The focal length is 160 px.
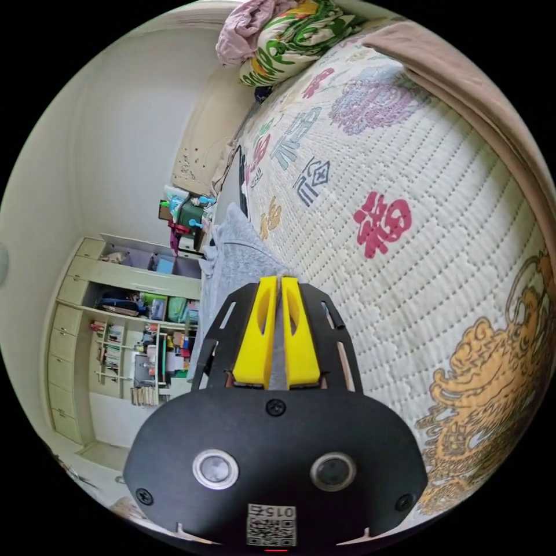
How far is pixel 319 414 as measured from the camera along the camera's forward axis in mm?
42

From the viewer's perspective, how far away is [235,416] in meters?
0.041

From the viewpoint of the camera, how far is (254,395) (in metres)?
0.048
